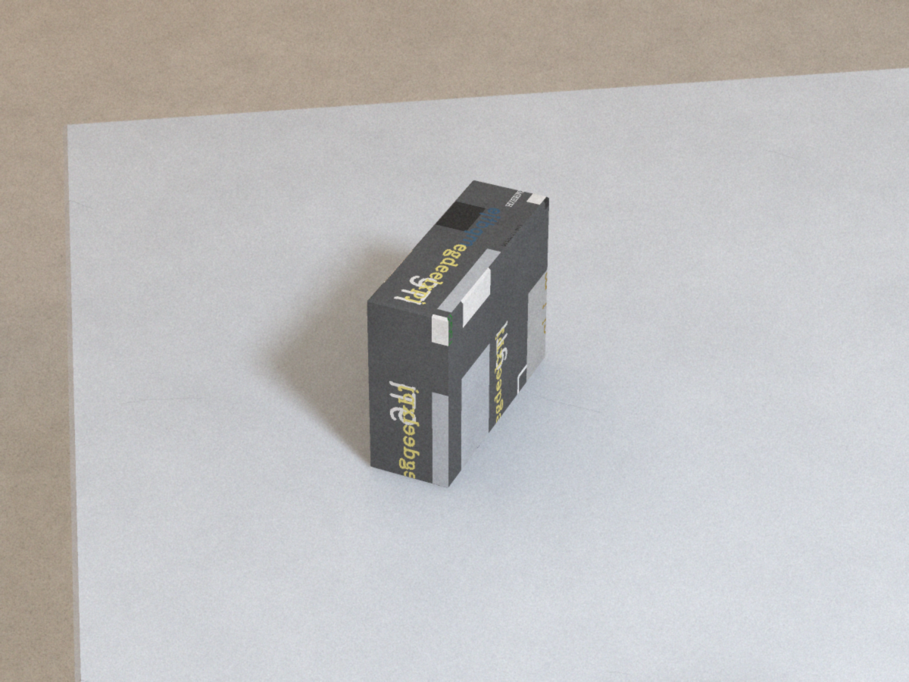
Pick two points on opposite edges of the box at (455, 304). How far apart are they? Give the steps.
True span: about 9.9 cm
Edge pixels: (451, 482), (459, 196)
Span in the image = sqrt((459 - 451)^2 + (482 - 196)^2) = 286 px
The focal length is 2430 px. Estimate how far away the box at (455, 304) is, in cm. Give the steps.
Distance from the camera = focal length * true span / span in the image = 2430 * 9.9 / 286 = 84.1 cm
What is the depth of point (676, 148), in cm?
100.4
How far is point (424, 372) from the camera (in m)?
0.790
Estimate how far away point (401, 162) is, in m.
0.994
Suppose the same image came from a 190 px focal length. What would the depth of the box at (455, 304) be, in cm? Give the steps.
Distance from the camera = focal length * true span / span in the image = 190 * 9.9 / 286 = 6.6 cm
